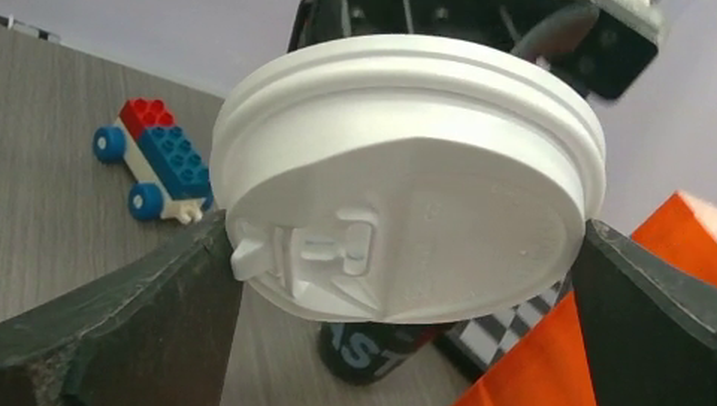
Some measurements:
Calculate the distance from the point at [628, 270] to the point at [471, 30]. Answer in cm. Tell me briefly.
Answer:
~13.1 cm
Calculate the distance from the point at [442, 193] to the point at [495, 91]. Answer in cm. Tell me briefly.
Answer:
~2.1 cm
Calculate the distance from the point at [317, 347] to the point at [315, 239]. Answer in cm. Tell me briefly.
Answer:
~40.6 cm
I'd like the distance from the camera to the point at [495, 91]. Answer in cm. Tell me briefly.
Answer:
Roughly 10.9 cm from the viewpoint.
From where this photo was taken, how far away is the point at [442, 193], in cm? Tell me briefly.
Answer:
About 11.9 cm from the camera.
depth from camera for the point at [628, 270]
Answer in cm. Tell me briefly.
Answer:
Estimated at 11.3 cm.
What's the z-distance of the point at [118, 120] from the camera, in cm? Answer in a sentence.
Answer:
It's 54.3 cm away.
